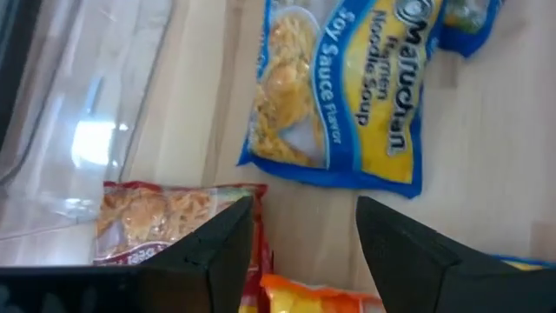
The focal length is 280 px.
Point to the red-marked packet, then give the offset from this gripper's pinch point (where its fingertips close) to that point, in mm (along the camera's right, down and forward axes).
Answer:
(165, 216), offset (-89, 20, 83)

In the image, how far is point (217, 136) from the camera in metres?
0.22

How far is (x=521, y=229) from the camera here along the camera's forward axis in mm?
164

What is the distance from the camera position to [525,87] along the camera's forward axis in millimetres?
174

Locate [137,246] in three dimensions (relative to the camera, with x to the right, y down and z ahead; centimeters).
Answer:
(-9.8, 6.0, 19.2)

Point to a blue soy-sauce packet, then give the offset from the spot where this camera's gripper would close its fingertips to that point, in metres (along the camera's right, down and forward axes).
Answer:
(348, 96), offset (0.030, -0.056, 0.057)

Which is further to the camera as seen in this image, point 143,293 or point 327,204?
point 327,204

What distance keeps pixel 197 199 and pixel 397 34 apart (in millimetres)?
163

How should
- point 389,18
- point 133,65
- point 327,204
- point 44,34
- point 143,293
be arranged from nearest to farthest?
1. point 143,293
2. point 389,18
3. point 327,204
4. point 133,65
5. point 44,34

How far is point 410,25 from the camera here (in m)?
0.16

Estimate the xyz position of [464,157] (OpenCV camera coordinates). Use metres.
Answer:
(0.117, -0.001, 0.177)

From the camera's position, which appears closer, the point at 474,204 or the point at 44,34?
the point at 474,204

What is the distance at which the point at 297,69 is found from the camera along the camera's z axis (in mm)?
174

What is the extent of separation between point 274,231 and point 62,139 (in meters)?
0.22

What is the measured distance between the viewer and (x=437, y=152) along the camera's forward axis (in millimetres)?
181

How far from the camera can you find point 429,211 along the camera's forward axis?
0.581ft

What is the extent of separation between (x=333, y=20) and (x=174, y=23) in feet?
0.52

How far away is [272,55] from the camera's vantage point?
18.7 centimetres

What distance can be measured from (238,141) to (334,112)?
0.08 metres
